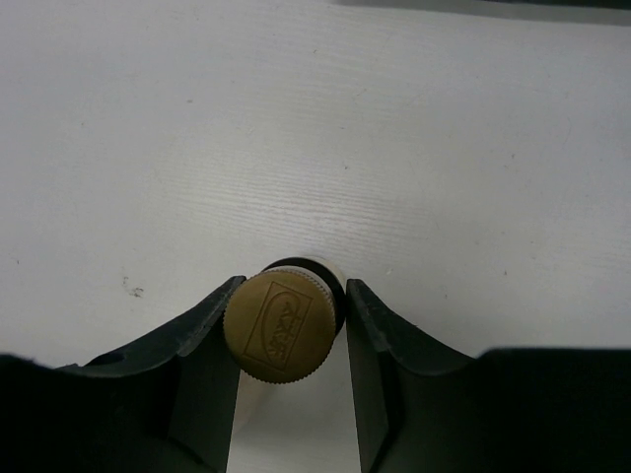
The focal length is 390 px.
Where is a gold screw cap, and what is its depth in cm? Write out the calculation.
Pixel: (279, 317)
Edge pixels: (271, 270), (289, 381)
Apparent size = √((289 - 271)² + (381 - 270)²) = 112 px
True size ≈ 2.9 cm
Distance = focal length × true size / apparent size = 390 × 2.9 / 112 = 10.1 cm
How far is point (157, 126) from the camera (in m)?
0.254
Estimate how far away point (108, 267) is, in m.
0.249
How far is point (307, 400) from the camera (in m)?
0.237
